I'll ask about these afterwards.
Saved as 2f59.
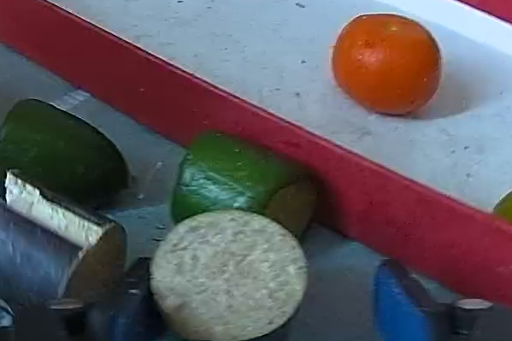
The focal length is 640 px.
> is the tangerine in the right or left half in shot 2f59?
right
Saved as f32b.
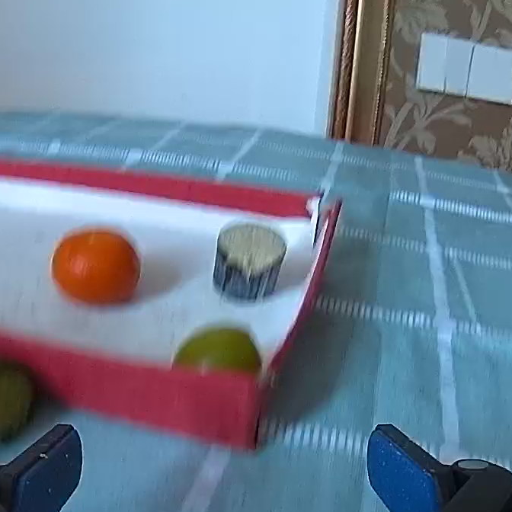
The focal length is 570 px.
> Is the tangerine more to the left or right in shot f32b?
left
